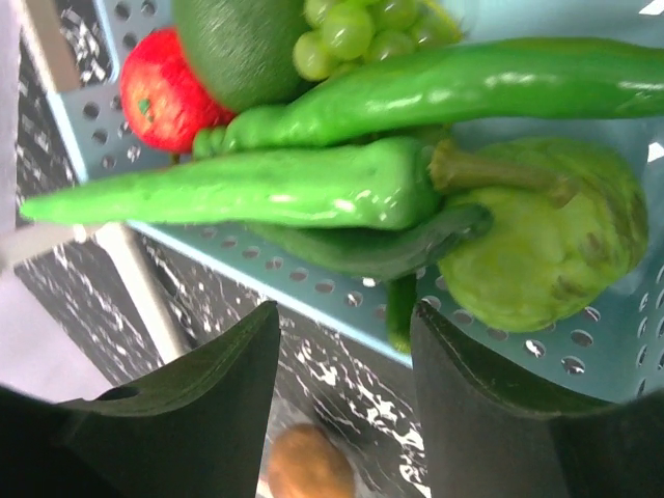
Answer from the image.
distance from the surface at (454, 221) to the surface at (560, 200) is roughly 3.1 cm
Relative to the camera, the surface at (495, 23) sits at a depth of 17.1 cm.
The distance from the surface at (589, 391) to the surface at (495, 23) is 14.2 cm.
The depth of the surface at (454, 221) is 13.9 cm.
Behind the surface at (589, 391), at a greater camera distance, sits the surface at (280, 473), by 22.8 cm.
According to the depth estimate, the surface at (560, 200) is 13.1 cm from the camera.
